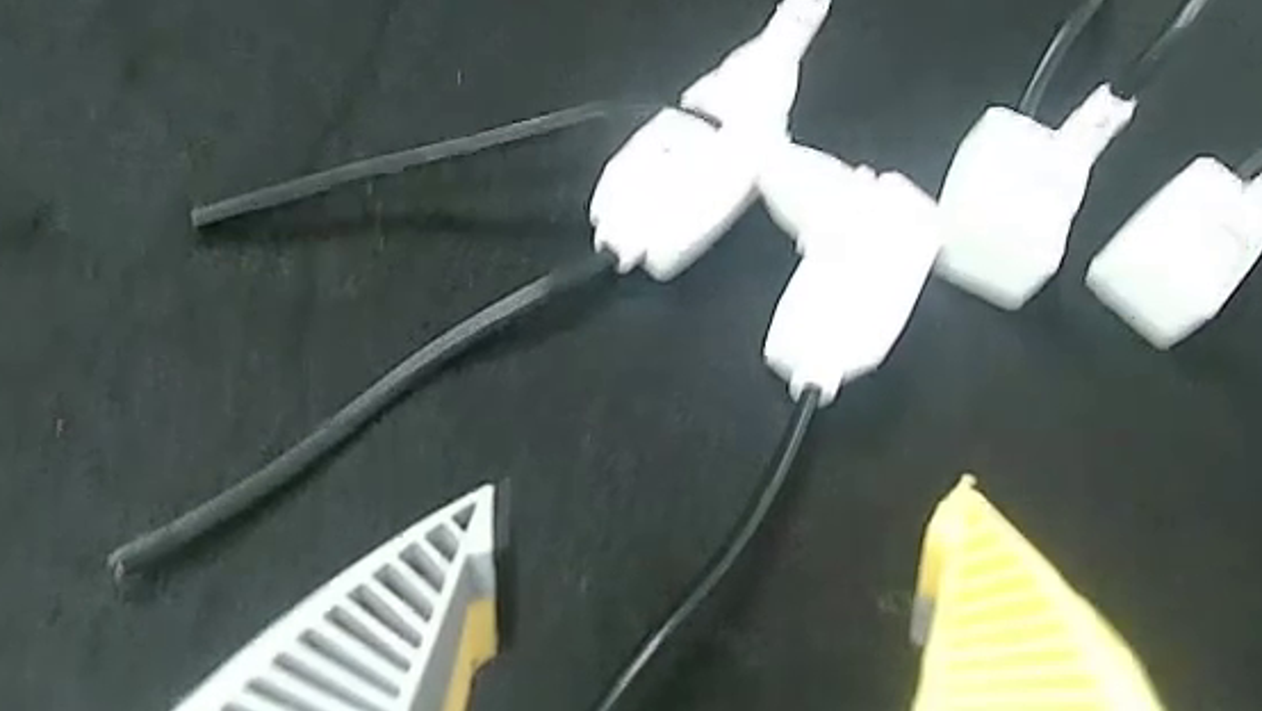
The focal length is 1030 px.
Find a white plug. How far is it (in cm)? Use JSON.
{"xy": [1181, 258], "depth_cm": 26.4}
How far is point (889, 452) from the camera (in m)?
0.245
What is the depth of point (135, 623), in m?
0.195
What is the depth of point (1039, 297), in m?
0.276
